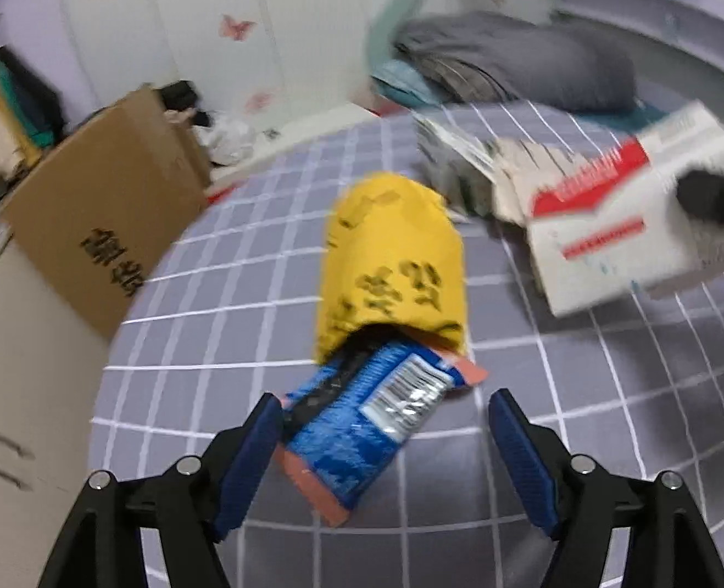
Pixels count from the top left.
estimated depth of the point at <521, 205>: 175 mm
the point at <558, 83> camera distance: 789 mm
the point at <314, 428> vs the point at <341, 183> farther: the point at <341, 183>
the point at <244, 303> camera distance: 189 mm
est. distance the point at <521, 205> to the point at <314, 428>: 159 mm
